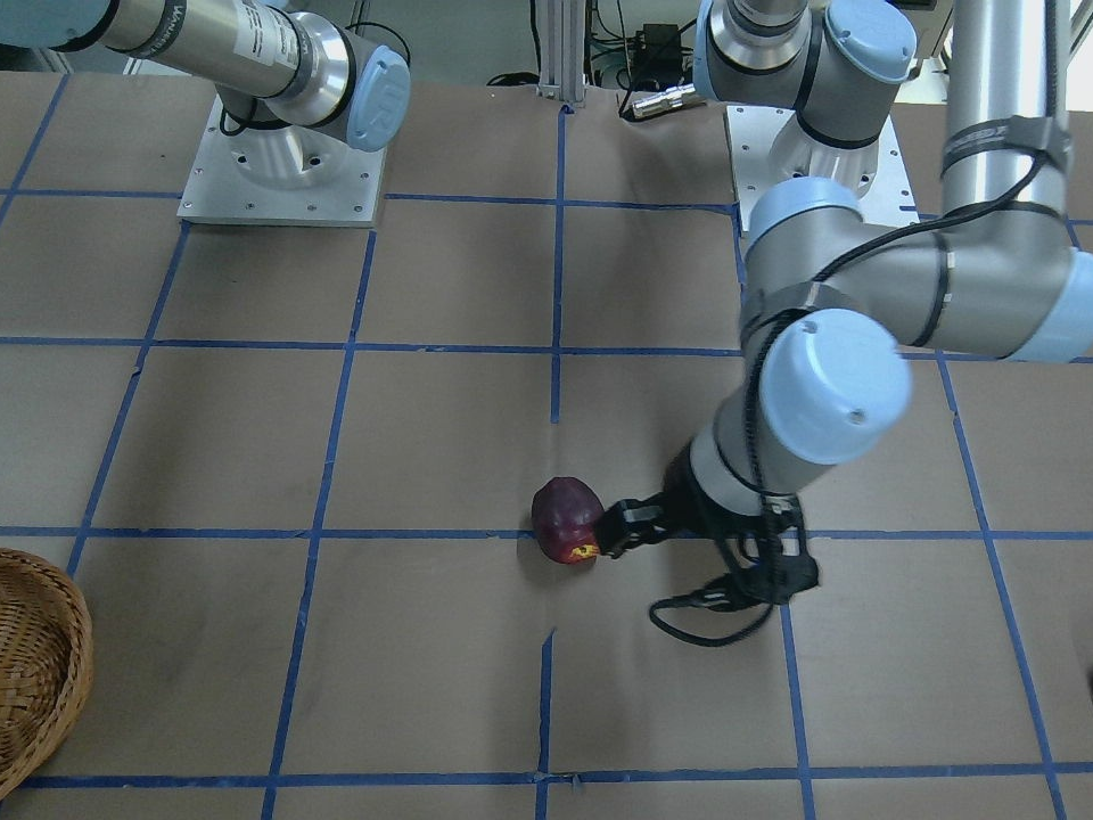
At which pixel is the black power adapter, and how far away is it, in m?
(657, 54), 2.232 m
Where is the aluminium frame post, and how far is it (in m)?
(561, 22), 1.086 m
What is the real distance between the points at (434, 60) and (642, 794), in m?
2.13
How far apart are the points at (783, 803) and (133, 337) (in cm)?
88.8
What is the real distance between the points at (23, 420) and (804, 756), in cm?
91.5
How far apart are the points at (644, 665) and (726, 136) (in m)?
0.77
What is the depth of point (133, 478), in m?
0.86
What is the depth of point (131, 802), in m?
0.71
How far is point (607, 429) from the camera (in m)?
0.92
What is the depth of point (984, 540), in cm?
87.0
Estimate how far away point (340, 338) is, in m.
0.96
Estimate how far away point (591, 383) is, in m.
0.95
